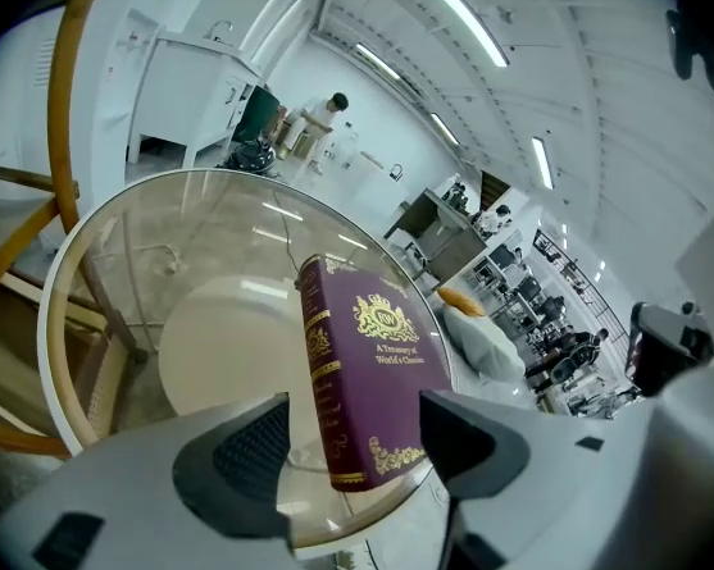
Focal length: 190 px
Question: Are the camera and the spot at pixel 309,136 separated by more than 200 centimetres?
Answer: yes

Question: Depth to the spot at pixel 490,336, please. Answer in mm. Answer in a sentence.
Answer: Relative to the camera, the spot at pixel 490,336 sits at a depth of 1335 millimetres.

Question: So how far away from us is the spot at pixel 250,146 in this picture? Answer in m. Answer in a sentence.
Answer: Relative to the camera, the spot at pixel 250,146 sits at a depth of 1.298 metres.

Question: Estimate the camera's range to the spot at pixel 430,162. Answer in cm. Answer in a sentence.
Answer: The spot at pixel 430,162 has a depth from the camera of 572.5 centimetres.

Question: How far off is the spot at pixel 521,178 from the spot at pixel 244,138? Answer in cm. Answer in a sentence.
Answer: The distance from the spot at pixel 244,138 to the spot at pixel 521,178 is 578.1 centimetres.

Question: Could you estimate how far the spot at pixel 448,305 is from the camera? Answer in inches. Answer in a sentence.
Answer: The distance from the camera to the spot at pixel 448,305 is 65.2 inches.

